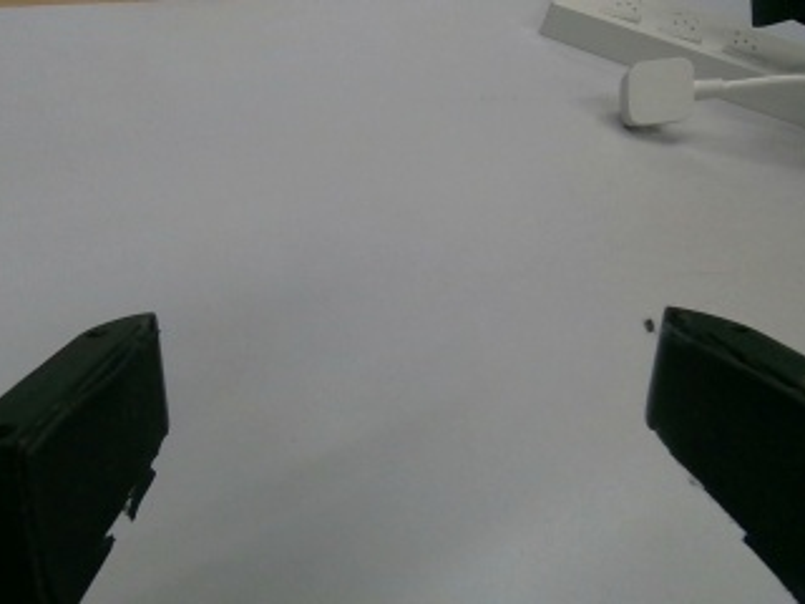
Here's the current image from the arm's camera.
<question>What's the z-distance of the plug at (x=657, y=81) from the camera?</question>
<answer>Roughly 318 mm.</answer>
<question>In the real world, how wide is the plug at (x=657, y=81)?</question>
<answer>I'd say 39 mm.</answer>
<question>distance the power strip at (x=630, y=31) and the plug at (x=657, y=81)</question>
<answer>My estimate is 95 mm.</answer>
